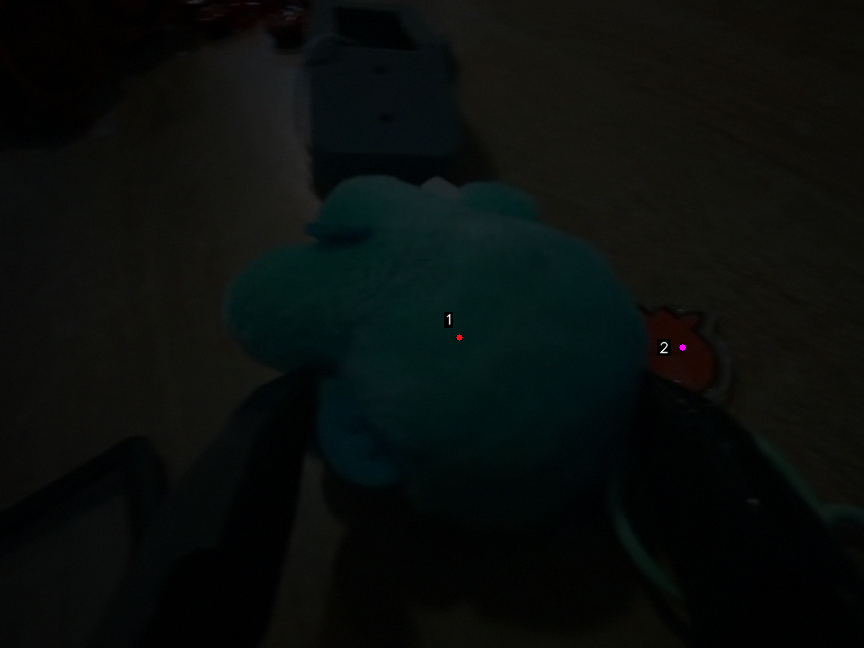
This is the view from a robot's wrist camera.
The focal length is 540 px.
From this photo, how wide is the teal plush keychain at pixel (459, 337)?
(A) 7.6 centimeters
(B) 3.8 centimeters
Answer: (A)
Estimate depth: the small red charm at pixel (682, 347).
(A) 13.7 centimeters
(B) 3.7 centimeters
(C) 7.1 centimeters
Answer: (A)
